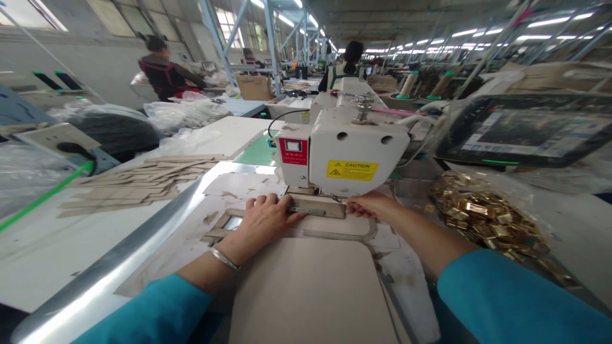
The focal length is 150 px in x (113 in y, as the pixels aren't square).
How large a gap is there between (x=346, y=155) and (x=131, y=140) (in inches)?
37.75

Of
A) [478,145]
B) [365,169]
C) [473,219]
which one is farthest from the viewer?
[473,219]

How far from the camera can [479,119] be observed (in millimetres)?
238

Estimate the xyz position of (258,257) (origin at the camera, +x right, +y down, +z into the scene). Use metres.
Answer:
(-0.081, 0.181, 0.247)

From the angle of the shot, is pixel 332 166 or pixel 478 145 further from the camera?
pixel 478 145

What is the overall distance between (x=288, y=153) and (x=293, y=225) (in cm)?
20.7

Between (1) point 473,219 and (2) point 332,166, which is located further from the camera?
(1) point 473,219

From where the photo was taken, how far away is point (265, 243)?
0.247m

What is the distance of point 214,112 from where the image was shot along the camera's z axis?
979 millimetres

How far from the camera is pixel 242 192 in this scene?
396 millimetres

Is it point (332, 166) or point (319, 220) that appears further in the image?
point (319, 220)

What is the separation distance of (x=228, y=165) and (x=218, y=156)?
0.362 feet

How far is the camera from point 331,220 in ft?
1.072

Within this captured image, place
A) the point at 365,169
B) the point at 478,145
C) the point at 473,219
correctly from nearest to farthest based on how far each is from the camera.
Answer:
the point at 365,169 < the point at 478,145 < the point at 473,219

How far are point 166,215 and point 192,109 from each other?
0.880 meters

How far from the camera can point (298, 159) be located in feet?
0.690

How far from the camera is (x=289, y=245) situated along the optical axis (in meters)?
0.263

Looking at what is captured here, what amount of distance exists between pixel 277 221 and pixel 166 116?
3.280ft

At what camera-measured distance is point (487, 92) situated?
0.432 metres

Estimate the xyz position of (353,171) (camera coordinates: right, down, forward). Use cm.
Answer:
(5.9, -0.4, 20.5)

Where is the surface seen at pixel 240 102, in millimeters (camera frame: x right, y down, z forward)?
(-695, -973, 1554)

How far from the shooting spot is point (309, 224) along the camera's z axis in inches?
12.67

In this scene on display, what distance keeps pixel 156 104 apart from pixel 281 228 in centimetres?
133.3
